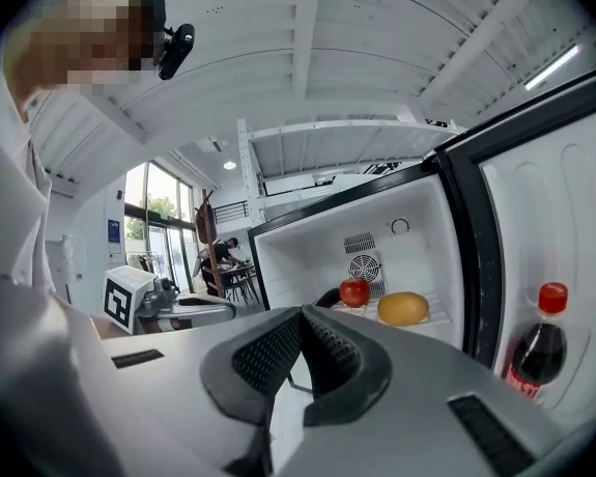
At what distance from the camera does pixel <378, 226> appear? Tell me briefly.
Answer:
The camera is separated from pixel <378, 226> by 39.6 centimeters.
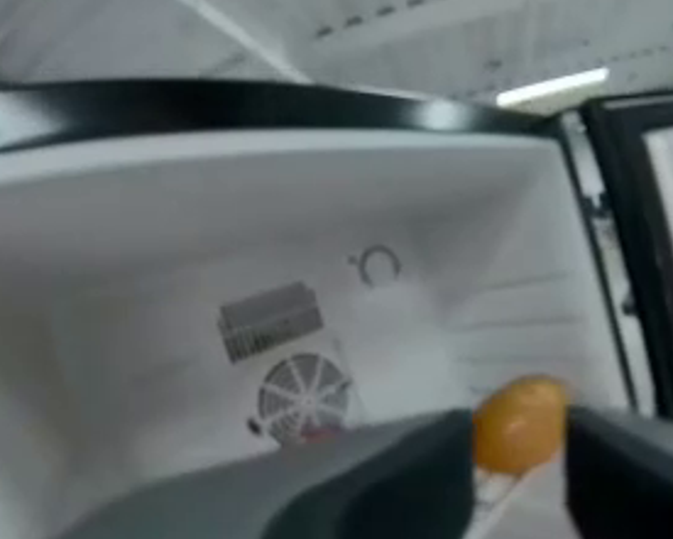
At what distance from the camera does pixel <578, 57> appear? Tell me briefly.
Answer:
The camera is separated from pixel <578, 57> by 292.5 centimeters.
